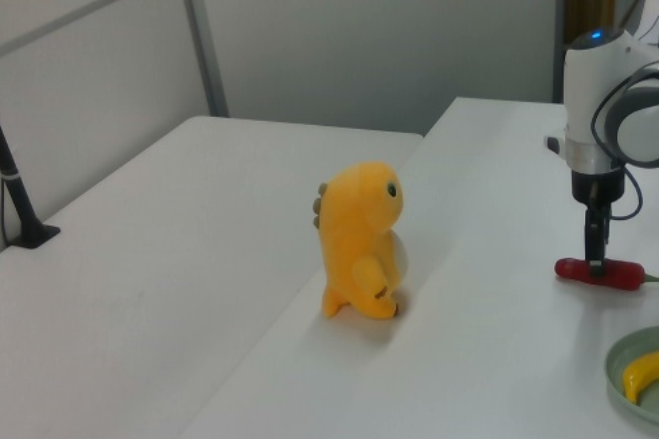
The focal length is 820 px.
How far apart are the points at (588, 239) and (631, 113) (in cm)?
23.9
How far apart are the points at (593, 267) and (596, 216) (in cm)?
8.2
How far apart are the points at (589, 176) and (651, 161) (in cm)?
17.0
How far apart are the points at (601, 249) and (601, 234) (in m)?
0.025
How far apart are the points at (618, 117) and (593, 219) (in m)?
0.214
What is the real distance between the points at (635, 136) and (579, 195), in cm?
20.6
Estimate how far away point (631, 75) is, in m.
1.051
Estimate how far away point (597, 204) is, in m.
1.168
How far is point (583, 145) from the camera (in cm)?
111.1
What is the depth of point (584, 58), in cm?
103.9
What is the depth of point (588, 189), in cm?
115.9
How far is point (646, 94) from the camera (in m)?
0.964
